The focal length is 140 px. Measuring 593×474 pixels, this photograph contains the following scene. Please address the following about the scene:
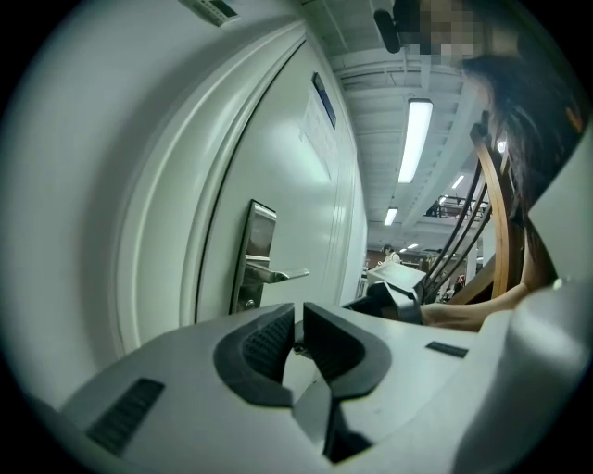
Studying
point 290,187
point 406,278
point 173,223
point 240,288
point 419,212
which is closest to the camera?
point 173,223

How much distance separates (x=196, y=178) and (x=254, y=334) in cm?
18.2

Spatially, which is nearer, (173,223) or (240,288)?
(173,223)

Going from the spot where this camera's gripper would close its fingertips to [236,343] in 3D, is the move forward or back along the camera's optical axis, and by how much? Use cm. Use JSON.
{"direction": "back", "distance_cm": 5.7}

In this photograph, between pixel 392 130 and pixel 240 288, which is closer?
pixel 240 288

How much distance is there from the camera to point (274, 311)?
90 mm

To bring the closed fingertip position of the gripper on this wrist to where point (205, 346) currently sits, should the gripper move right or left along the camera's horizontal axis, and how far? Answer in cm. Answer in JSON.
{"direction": "left", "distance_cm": 5.0}

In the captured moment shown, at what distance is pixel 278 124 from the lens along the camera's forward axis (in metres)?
0.270

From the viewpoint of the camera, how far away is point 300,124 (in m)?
0.344

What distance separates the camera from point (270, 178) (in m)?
0.274

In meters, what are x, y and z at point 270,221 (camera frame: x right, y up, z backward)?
(-0.054, 0.029, -0.273)

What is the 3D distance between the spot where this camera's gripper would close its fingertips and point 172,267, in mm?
158

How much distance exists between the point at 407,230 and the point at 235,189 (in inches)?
179.42

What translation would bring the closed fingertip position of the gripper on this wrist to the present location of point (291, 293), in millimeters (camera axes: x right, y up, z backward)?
(-26, -115, -285)

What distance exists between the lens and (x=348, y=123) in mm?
854

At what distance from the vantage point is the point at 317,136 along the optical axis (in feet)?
1.445

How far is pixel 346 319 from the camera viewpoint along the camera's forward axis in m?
0.074

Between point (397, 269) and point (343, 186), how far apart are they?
0.708 m

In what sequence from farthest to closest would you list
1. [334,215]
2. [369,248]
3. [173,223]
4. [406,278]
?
[369,248], [334,215], [406,278], [173,223]

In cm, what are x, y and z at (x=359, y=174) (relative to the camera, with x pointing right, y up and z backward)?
(78.1, 77.4, -158.1)

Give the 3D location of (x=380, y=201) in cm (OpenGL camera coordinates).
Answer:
(179.1, 75.6, -272.2)

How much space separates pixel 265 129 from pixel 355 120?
60.17 inches

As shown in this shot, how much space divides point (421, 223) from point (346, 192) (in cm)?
356.2

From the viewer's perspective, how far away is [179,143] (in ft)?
0.358

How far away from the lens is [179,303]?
141mm

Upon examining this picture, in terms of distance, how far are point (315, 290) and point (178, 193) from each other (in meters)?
0.556
